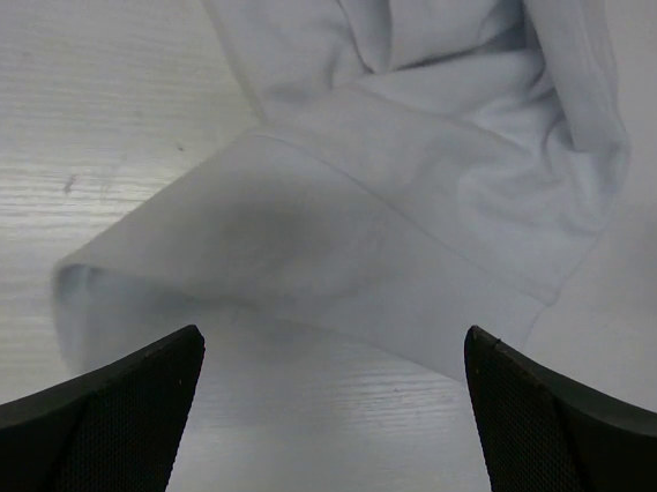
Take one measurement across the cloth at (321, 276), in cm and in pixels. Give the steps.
True span ≈ 27.8 cm
Edges: (54, 276), (568, 276)
Span in pixels = 568 − 54 = 514 px
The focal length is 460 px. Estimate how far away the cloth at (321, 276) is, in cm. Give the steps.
Distance = focal length × true span / span in pixels = 460 × 27.8 / 514 = 24.9 cm
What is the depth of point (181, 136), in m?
0.20
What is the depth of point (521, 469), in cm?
9.7
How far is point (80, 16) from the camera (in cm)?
18.7
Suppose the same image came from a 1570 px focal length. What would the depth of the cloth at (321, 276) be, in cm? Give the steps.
Distance = focal length × true span / span in pixels = 1570 × 27.8 / 514 = 84.9 cm
